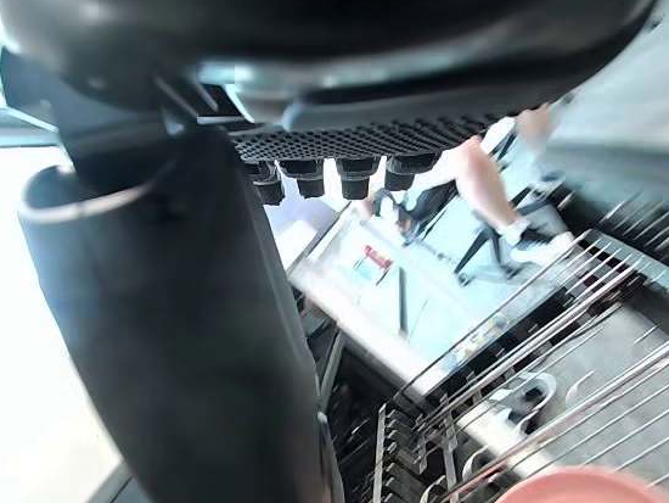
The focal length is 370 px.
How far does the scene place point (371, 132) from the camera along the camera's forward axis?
0.226 feet

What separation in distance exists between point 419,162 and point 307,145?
0.04m

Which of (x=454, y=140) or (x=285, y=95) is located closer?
(x=285, y=95)

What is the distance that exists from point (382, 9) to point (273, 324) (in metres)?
0.04

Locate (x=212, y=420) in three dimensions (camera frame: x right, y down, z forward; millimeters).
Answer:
(-18, 26, 55)

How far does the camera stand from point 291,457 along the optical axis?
0.06 m

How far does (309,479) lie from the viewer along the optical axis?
0.209 feet

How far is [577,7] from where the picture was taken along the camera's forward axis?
0.04m

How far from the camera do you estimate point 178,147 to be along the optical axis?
0.168 ft

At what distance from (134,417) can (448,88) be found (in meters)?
0.07

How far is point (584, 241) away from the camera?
0.47 m

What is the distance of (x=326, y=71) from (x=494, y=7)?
0.82 inches

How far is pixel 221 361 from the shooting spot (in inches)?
2.14

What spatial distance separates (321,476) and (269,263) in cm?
4.1

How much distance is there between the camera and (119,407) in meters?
0.05

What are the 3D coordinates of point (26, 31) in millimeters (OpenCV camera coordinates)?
(-36, -26, 43)

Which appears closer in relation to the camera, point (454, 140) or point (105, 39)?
point (105, 39)

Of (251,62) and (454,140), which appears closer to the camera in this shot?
(251,62)

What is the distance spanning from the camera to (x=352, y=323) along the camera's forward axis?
574mm

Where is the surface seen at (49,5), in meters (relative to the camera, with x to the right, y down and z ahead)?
(-0.031, -0.027, 0.041)

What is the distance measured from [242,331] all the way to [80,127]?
3.5 cm
